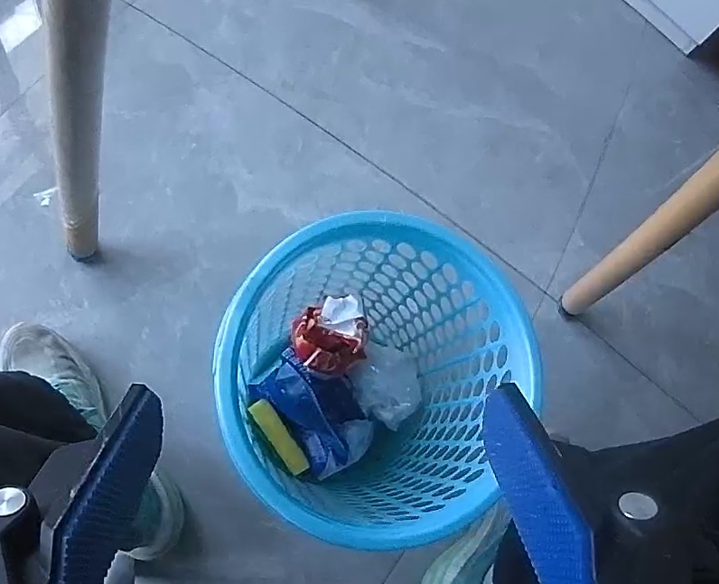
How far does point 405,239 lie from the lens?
476 millimetres

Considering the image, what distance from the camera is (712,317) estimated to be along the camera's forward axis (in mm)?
875

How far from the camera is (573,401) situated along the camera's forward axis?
2.438 ft

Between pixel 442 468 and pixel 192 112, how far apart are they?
560 mm

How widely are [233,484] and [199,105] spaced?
1.656 ft

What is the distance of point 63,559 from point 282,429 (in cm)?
51.5

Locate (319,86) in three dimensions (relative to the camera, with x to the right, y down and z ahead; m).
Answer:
(-0.057, -0.306, 0.783)

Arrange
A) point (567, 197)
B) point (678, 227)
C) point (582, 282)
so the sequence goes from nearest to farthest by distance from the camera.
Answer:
point (678, 227), point (582, 282), point (567, 197)

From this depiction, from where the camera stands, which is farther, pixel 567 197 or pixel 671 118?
pixel 671 118

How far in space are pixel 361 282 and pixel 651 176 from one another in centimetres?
69.9

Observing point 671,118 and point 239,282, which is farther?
point 671,118

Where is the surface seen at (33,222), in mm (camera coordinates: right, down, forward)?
(-410, -83, 610)

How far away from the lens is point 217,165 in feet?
2.301

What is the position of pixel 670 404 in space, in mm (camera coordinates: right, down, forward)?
(509, 190, 791)

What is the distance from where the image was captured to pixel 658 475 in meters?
0.401

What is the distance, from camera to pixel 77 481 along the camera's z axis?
7.9cm

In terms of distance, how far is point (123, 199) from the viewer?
65.4 cm

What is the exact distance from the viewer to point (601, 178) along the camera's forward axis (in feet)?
2.909

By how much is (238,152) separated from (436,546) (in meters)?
0.573

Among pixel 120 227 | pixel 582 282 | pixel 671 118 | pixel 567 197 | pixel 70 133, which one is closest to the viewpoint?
pixel 70 133

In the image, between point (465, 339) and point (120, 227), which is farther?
point (120, 227)

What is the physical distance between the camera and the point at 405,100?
32.19 inches

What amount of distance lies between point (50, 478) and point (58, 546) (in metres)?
0.017
